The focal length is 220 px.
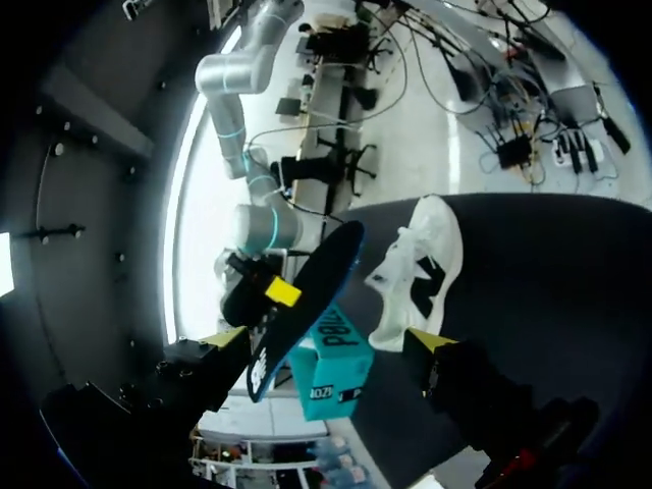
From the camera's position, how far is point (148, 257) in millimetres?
2469

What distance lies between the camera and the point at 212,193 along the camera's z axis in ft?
9.638

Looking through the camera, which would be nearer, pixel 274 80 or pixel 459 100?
pixel 459 100

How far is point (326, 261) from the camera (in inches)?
9.21

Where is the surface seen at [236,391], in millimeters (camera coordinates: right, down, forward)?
(-1464, 2306, 2726)

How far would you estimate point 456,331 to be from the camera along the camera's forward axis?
11.83 inches

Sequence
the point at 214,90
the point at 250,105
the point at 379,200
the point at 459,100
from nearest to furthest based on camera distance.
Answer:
the point at 214,90 → the point at 459,100 → the point at 379,200 → the point at 250,105

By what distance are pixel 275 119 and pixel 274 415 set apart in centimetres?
468.6

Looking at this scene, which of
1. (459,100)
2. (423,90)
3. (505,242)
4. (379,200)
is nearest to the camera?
(505,242)

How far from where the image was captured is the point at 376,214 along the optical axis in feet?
2.065

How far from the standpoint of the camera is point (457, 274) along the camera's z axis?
319 millimetres

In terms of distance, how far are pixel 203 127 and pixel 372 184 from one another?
2.896 m

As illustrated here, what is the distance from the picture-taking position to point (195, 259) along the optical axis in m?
2.989

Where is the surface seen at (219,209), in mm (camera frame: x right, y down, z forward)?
(-1659, -629, 2999)

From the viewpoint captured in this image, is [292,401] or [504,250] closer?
[504,250]

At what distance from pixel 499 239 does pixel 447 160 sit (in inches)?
50.41

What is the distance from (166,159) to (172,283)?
79.55 inches

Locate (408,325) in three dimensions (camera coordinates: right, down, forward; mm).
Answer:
(132, 123, 318)

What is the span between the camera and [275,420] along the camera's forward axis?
94.20 inches

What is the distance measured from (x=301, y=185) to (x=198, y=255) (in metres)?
1.991

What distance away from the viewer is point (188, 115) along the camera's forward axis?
2.230m

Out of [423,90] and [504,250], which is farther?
[423,90]

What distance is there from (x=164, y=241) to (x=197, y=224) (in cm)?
68.0
